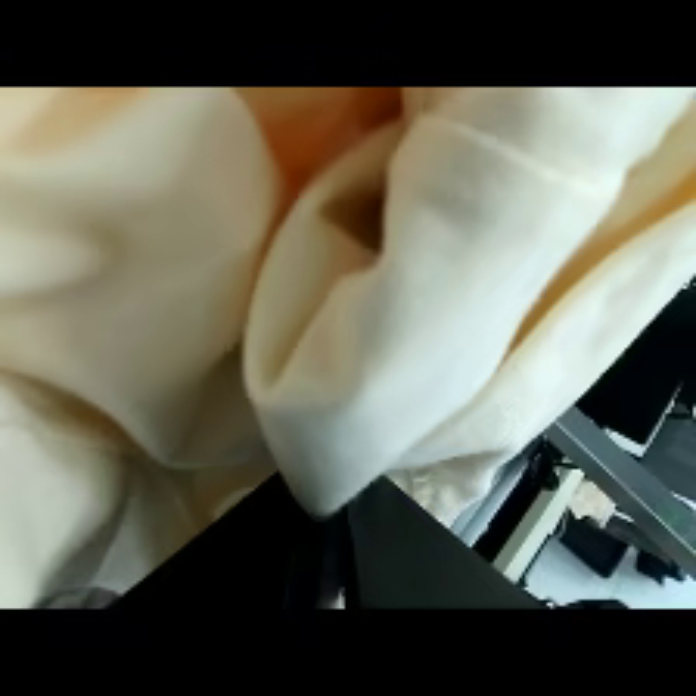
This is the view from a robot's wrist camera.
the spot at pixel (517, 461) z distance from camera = 64 cm
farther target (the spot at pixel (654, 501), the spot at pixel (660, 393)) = the spot at pixel (660, 393)
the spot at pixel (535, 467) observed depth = 67 cm
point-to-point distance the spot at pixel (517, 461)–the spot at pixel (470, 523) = 8 cm
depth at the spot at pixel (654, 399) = 62 cm
